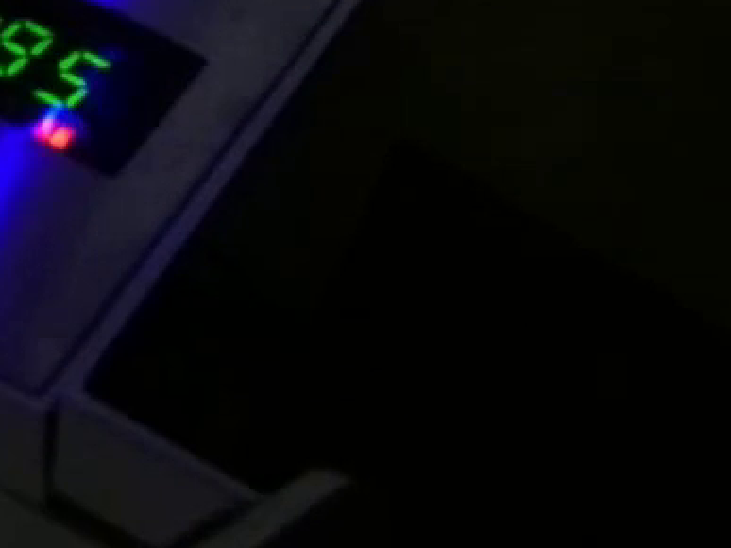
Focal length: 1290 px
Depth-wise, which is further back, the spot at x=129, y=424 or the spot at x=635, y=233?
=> The spot at x=635, y=233 is more distant.
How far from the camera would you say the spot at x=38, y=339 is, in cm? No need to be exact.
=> About 15 centimeters from the camera.
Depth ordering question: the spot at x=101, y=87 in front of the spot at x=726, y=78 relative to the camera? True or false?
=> True
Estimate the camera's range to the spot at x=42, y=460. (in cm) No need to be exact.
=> Roughly 16 centimeters.
